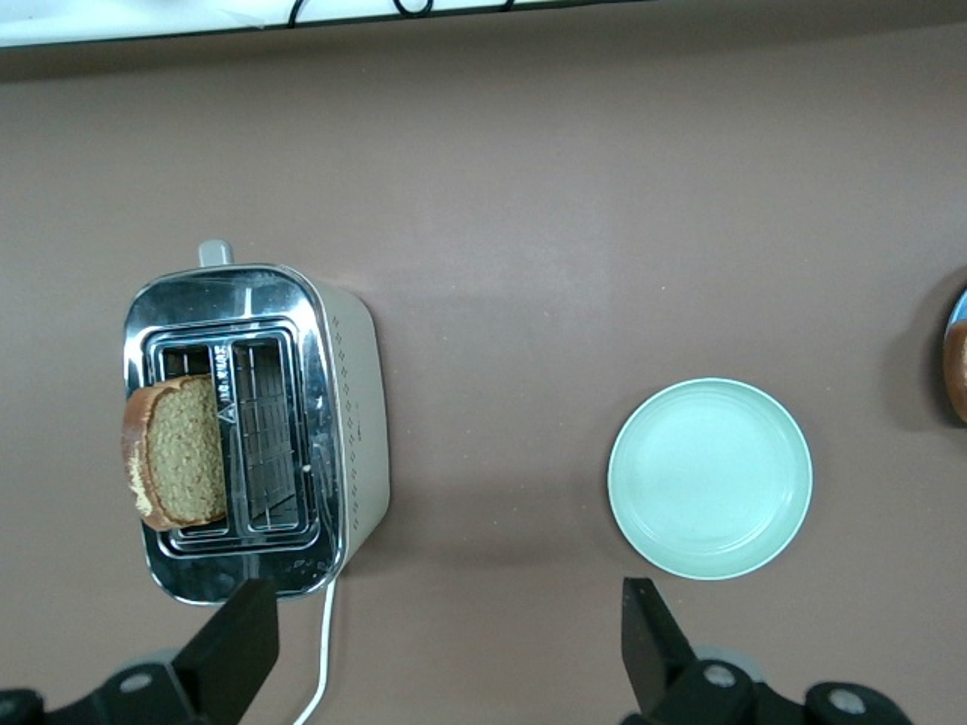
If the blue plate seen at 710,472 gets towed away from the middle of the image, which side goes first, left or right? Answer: right
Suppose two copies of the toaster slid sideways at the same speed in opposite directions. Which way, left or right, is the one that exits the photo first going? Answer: left
